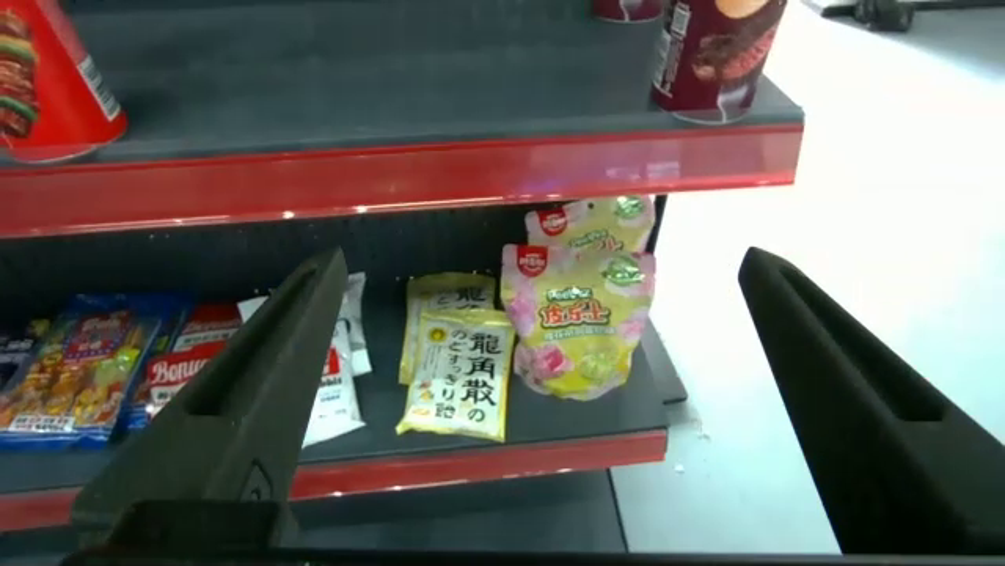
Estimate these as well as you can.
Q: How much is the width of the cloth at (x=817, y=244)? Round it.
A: I can't tell, because I don't see any cloth.
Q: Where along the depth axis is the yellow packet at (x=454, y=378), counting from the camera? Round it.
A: Approximately 68cm.
